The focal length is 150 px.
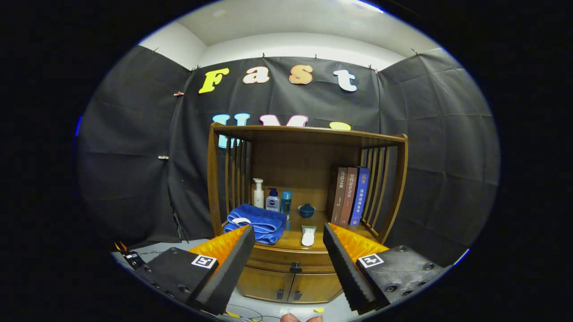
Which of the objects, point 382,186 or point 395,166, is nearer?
point 382,186

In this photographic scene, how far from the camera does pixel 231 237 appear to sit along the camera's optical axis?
0.11 metres

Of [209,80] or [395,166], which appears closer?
[395,166]

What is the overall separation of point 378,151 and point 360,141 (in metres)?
0.12

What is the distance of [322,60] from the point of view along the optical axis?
1024 mm

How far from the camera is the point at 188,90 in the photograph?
3.284 ft

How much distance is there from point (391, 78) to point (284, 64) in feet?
3.29

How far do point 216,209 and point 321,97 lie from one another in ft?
3.54

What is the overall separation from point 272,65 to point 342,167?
1.25 meters

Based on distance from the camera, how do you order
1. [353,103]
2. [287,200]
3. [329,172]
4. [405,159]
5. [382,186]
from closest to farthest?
[405,159] < [382,186] < [287,200] < [329,172] < [353,103]

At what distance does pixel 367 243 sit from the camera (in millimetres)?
88

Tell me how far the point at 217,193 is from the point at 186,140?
971 mm

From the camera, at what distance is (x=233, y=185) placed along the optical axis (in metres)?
0.51

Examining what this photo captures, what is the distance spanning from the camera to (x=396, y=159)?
33.12 inches

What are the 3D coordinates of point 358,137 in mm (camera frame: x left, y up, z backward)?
(-178, 88, -341)

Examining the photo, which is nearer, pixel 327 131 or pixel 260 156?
pixel 327 131

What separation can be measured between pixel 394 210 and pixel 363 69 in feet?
5.00

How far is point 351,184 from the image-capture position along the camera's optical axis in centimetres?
50.4

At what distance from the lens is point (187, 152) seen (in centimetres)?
101.6

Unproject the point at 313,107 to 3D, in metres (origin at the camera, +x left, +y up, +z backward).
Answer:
(-0.173, 0.508, -0.995)

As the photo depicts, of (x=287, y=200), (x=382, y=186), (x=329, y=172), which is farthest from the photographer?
(x=329, y=172)

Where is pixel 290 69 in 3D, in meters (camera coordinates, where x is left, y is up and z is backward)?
(-0.009, 0.988, -1.016)

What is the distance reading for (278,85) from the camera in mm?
1009
